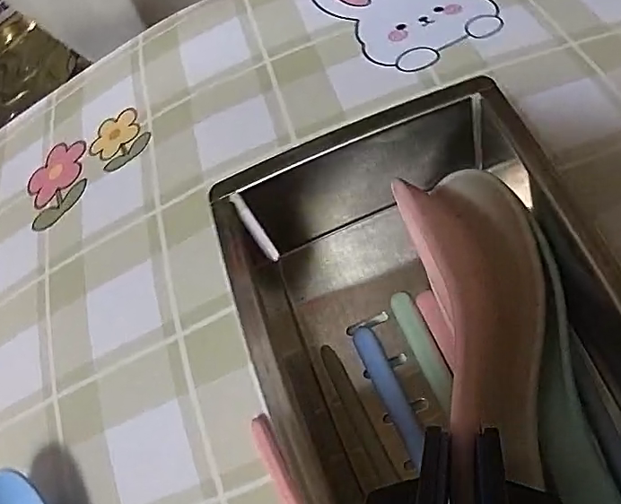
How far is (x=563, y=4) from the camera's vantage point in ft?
0.759

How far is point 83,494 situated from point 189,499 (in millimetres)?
49

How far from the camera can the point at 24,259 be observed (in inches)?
9.90

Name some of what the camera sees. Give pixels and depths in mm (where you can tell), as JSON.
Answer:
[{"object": "pink spoon", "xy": [464, 279], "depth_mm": 126}, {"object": "pink stick", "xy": [280, 476]}, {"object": "steel utensil box", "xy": [249, 279], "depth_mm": 153}]

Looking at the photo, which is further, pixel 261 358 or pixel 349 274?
pixel 349 274

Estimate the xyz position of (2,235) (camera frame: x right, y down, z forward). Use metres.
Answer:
(-0.171, -0.012, 0.268)

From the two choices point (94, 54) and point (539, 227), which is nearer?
point (539, 227)

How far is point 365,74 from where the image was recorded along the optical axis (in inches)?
9.38

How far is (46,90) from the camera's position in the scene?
371 millimetres

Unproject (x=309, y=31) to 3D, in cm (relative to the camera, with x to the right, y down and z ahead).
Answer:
(-0.5, -11.0, 26.3)

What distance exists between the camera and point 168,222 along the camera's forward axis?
229 millimetres

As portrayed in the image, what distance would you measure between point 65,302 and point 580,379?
20.6cm

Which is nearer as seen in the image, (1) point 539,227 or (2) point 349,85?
(1) point 539,227

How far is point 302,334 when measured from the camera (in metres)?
0.183

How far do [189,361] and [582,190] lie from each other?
0.504 feet

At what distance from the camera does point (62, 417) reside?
201mm

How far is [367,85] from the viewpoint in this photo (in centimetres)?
23.5

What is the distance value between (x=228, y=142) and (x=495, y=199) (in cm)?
13.4
